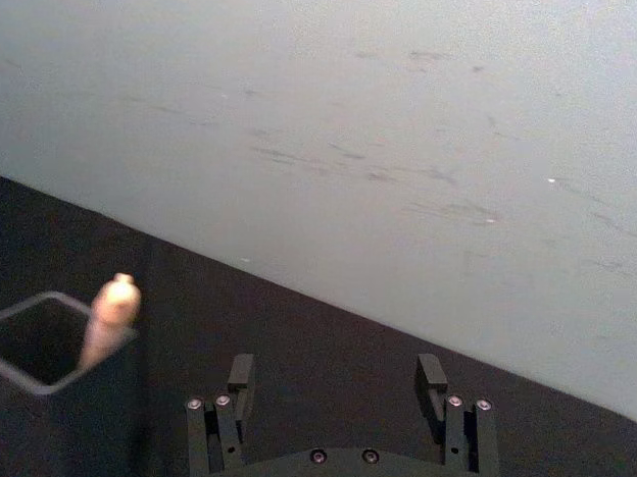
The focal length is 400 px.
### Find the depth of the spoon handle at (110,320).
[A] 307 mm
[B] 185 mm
B

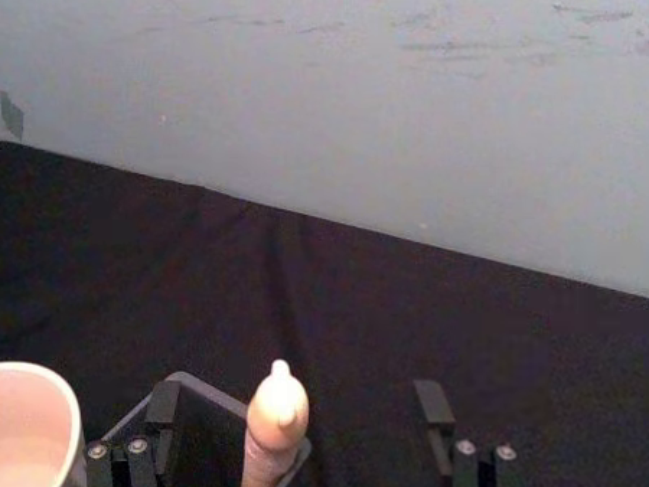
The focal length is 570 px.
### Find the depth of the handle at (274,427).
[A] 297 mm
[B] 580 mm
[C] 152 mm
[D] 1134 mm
C

